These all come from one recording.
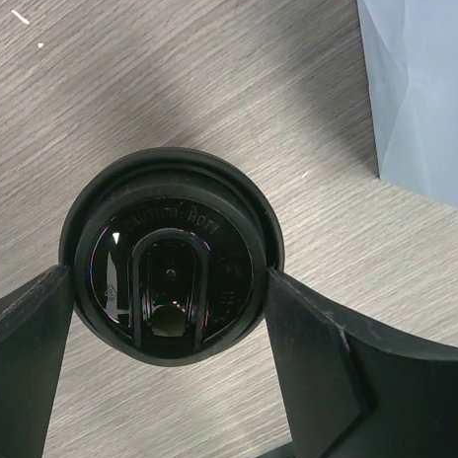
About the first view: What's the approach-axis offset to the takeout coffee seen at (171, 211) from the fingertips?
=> 0.7 centimetres
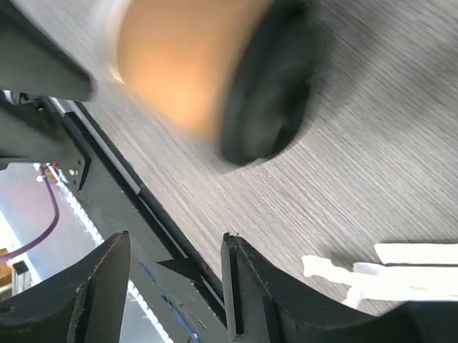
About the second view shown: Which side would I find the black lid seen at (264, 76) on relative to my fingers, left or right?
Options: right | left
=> right
